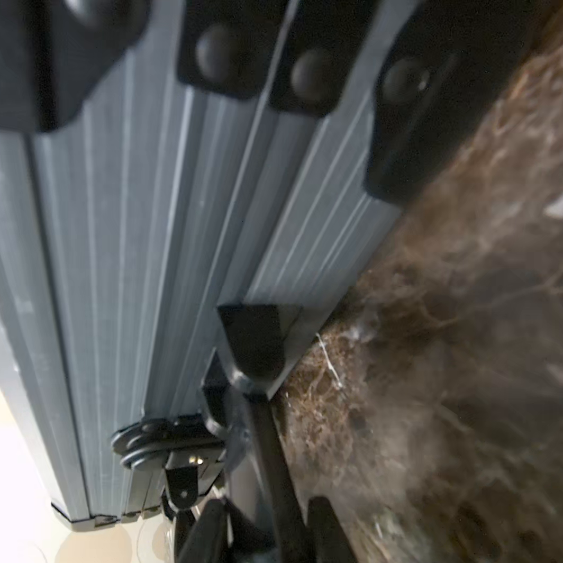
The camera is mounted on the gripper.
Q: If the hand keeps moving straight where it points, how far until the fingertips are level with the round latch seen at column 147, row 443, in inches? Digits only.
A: 1.1
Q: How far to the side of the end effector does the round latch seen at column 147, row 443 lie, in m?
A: left by 0.042
